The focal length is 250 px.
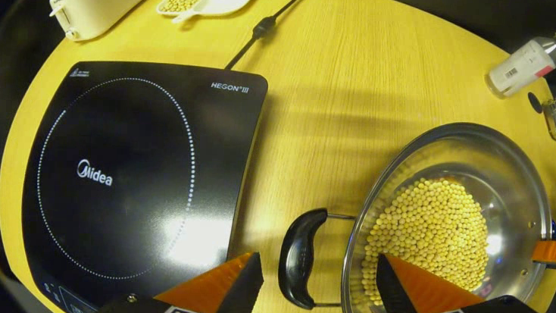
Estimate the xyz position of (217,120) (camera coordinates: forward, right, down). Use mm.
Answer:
(177, -46, -30)

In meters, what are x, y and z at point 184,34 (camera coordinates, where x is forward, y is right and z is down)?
(0.270, -0.133, -0.182)

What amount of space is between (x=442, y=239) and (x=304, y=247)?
153 mm

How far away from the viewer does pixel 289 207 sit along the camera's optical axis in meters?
0.21

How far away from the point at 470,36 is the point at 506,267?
449 millimetres

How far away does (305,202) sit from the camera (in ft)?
0.68

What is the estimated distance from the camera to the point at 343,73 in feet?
0.81

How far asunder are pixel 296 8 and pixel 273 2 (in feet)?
0.12

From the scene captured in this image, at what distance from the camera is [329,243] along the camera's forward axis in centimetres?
19.9

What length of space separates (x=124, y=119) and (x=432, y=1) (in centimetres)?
48.7

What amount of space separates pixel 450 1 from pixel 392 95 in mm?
283

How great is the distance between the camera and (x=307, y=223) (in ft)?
0.45

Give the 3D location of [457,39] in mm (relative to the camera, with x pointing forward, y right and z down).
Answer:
(287, 299, -238)

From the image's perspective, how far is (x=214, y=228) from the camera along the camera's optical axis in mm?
156

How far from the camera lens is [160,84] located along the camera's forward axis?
0.18 metres

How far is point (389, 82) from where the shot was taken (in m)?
0.25

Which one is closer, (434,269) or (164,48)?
(434,269)

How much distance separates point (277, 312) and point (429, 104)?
0.997 ft

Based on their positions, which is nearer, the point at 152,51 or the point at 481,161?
the point at 481,161

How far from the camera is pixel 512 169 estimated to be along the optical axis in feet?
0.52

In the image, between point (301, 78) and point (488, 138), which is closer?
point (488, 138)
